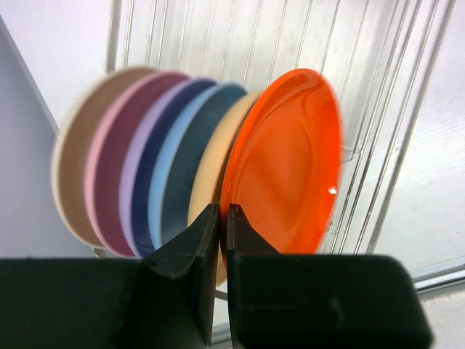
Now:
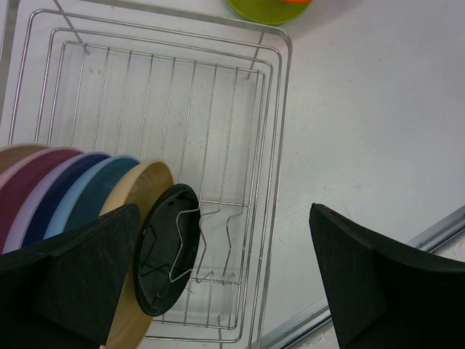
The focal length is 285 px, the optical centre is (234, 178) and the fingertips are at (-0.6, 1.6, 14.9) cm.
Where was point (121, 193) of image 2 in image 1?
[231, 126]
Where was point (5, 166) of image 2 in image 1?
[122, 88]
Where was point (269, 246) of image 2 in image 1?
[385, 202]
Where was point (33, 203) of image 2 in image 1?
[148, 128]
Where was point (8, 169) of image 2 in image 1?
[125, 91]
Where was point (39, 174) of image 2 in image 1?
[151, 98]
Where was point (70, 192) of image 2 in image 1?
[180, 119]
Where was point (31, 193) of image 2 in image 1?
[146, 117]
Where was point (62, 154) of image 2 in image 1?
[172, 77]
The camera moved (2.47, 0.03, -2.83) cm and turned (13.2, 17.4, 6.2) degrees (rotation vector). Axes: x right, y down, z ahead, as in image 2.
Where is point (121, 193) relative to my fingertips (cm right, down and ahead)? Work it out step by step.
Same point in image 1: (231, 126)
Lens distortion: small
Without the rotation = (231, 126) rotated by (-13.2, -17.4, -6.2) degrees = (140, 197)
Parallax in x = 140 - 121 = 19 px
Pixels from centre = 140 - 234 = -94 px
Depth = (focal length * move right - pixels from centre * move ahead) / parallax = (285 * 2.47 - (-94) * (-2.83)) / 19 = (703.95 - 266.02) / 19 = 437.93 / 19 = 23.0 cm
Right of the camera = (x - centre x) * depth / focal length = (121 - 234) * 23.0 / 285 = -9.1 cm
Down from the camera = (y - centre y) * depth / focal length = (193 - 178) * 23.0 / 285 = 1.2 cm
From the fingertips = (right, down, depth) - fingertips = (-9.1, 1.2, 23.0) - (-0.6, 1.6, 14.9) = (-8.5, -0.4, 8.1) cm
Between the fingers? no
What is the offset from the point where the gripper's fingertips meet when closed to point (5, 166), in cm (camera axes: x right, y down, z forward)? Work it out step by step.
Same point in image 1: (122, 88)
Lens distortion: small
Without the rotation = (122, 88) rotated by (-13.2, -17.4, -6.2) degrees = (5, 166)
Parallax in x = 5 - 5 = 0 px, too small to triangulate
Estimated depth ~ 22.5 cm
Right of the camera ~ -18.4 cm
Down from the camera ~ -0.9 cm
From the fingertips = (right, down, depth) - fingertips = (-18.4, -0.9, 22.5) - (-0.6, 1.6, 14.9) = (-17.8, -2.5, 7.6) cm
Between the fingers? no
